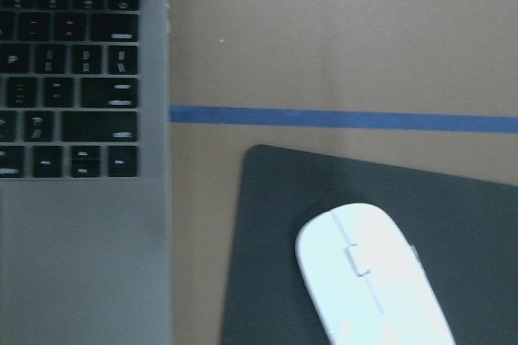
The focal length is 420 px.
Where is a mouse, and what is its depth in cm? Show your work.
Location: (366, 281)
Opposite edges: (316, 310), (422, 263)
Size in the image = √((422 − 316)² + (310 − 263)²) = 116 px
True size ≈ 6.2 cm
Depth = focal length × true size ÷ size in the image = 420 × 6.2 ÷ 116 = 22.4 cm
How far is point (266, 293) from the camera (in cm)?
22.7
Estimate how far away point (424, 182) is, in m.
0.244
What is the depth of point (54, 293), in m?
0.211
